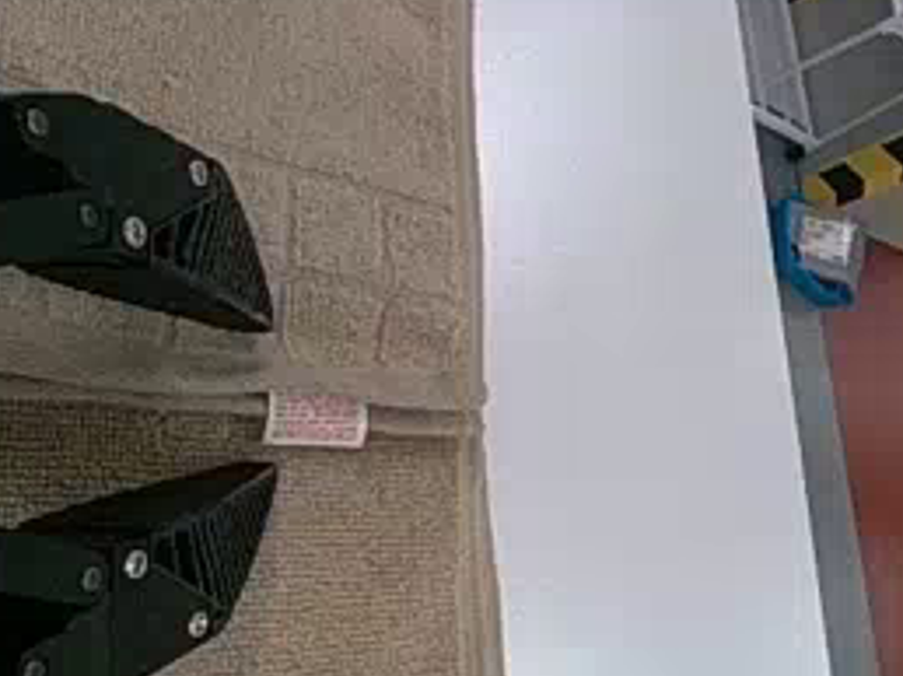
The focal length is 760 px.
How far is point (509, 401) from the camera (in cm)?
26.9
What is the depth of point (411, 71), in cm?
25.4
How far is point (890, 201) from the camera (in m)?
2.213
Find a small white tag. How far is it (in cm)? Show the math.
Pixel: (309, 422)
Opposite edges: (267, 420), (365, 420)
Apparent size = 365 - 267 = 98 px
True size ≈ 2.6 cm
Depth = focal length · true size / apparent size = 760 · 2.6 / 98 = 20.2 cm
